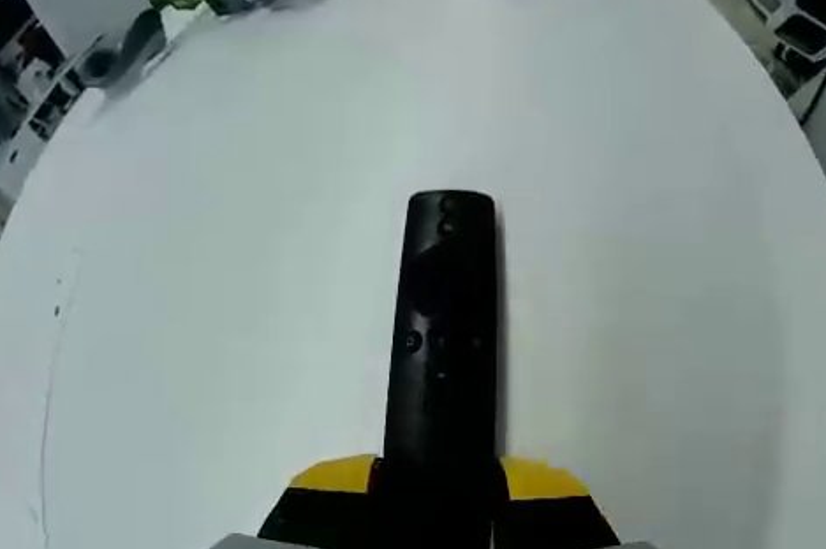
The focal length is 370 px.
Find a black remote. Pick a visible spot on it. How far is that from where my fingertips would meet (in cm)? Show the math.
Where the fingertips would meet: pixel (432, 412), depth ≈ 12.4 cm
Black remote: pixel (439, 467), depth ≈ 10.1 cm
Forward = object depth − fingertip depth = 10.1 − 12.4 = -2.3 cm
Right of the fingertips ≈ 0.2 cm
Down from the fingertips ≈ 0.9 cm
Straight-line distance = √(forward² + right² + down²) = √((-2.3)² + 0.2² + 0.9²) = 2.5 cm
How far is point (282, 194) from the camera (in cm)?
19.4
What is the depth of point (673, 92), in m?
0.19
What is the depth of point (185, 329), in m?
0.17
